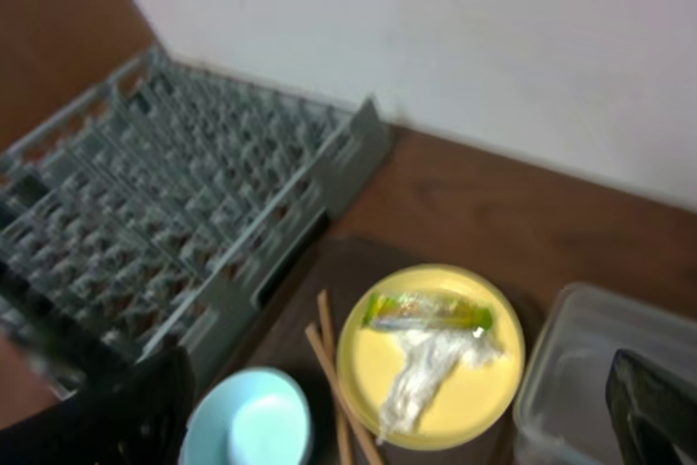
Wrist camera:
My fingers reach the plate at (474, 395) once I move 3 in right, 10 in down and 9 in forward.
Projected onto the approach axis, the distance from the fingertips to the green-yellow wrapper comes to 12 in.
